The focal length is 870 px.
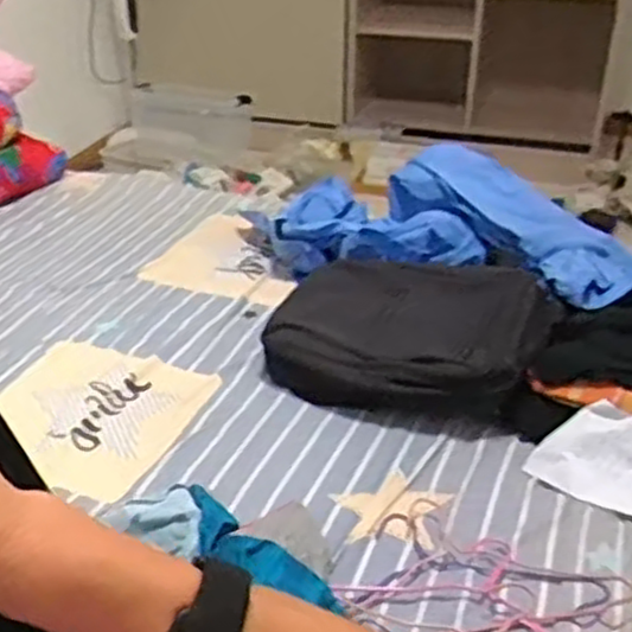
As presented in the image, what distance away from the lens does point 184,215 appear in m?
1.984

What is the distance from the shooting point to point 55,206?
82.25 inches

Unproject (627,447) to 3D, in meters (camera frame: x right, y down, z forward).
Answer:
(0.422, 0.180, 1.203)

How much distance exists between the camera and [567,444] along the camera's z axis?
3.976 feet

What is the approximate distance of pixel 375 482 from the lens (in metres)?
1.280

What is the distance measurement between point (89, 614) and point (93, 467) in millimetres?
973

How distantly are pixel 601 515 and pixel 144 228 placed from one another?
1.171 meters

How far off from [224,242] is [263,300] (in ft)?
1.013

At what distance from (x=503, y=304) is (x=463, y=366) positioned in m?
0.112

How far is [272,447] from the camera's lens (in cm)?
141.2

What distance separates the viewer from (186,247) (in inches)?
72.61

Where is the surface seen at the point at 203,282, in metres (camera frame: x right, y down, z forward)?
(-0.225, -0.066, 1.718)

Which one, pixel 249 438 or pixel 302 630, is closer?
pixel 302 630

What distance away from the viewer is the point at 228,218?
1.983 m

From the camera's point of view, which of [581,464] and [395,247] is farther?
[395,247]

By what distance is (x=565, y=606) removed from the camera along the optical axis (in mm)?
1025

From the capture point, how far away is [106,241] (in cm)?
183.2

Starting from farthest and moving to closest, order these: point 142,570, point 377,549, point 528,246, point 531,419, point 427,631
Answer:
point 528,246
point 531,419
point 377,549
point 427,631
point 142,570

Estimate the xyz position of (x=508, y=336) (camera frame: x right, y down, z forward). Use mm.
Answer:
(275, 30, 1272)

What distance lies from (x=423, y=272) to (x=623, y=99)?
1597 millimetres

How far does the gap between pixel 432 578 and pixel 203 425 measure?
0.496 m

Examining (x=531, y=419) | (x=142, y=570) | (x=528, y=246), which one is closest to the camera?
(x=142, y=570)

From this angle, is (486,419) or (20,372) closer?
(486,419)
